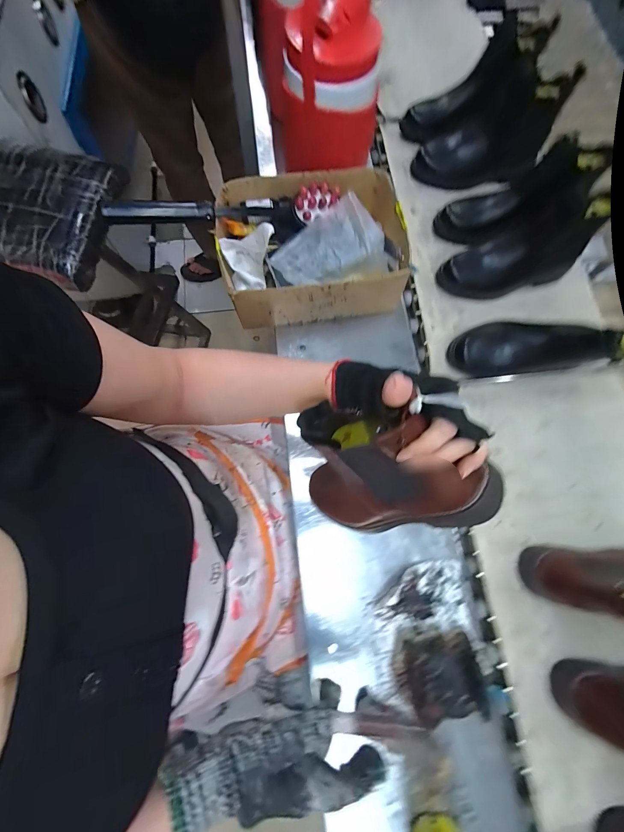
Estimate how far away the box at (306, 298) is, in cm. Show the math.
Opposite edges: (219, 255), (410, 255)
Real size ≈ 30.3 cm
Apparent size = 410 − 219 = 191 px
Focal length ≈ 330 px
Depth = focal length × real size / apparent size = 330 × 30.3 / 191 = 52.4 cm
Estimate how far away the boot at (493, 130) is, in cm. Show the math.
Opposite edges: (427, 186), (584, 66)
Real size ≈ 37.3 cm
Apparent size = √((584 − 427)² + (186 − 66)²) = 198 px
Depth = focal length × real size / apparent size = 330 × 37.3 / 198 = 62.2 cm
